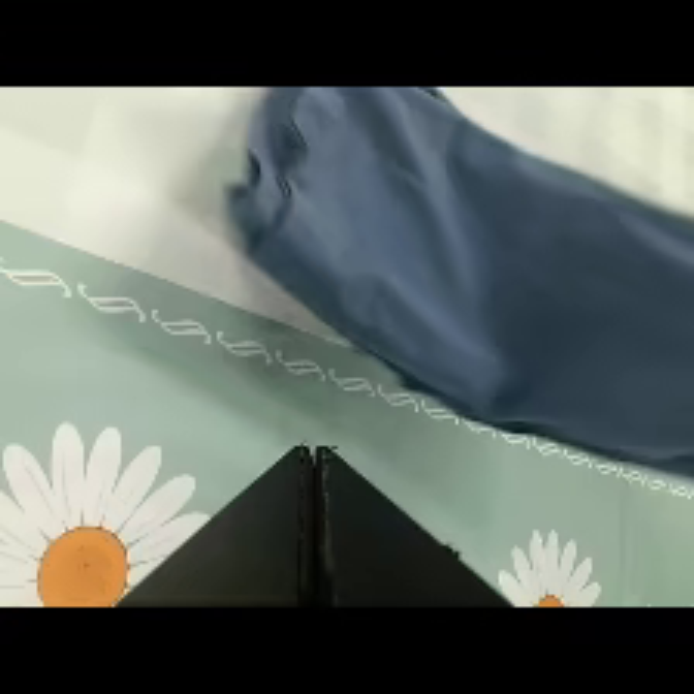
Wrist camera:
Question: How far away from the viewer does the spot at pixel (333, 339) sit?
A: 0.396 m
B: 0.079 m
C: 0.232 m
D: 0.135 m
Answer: A

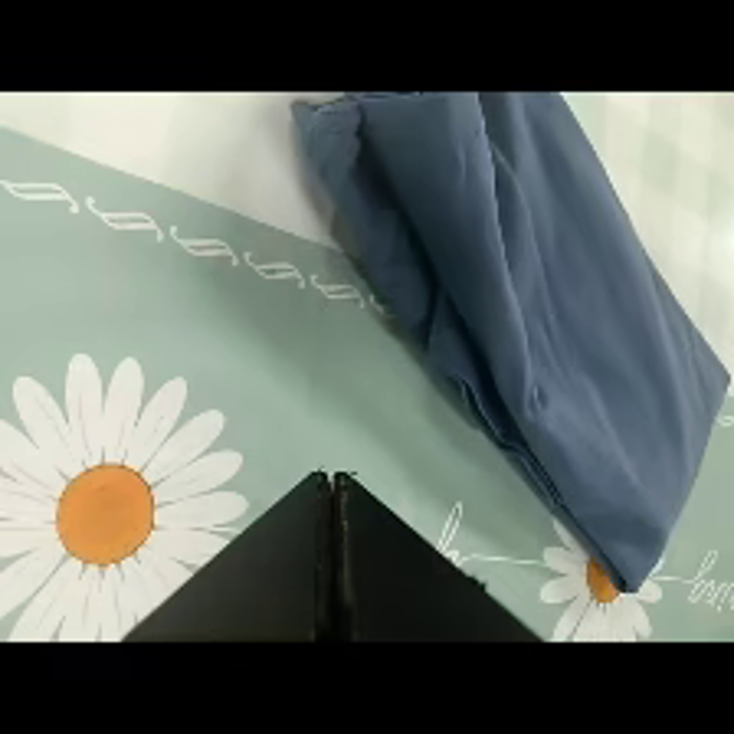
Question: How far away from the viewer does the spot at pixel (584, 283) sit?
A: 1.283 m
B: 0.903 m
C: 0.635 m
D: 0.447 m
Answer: D

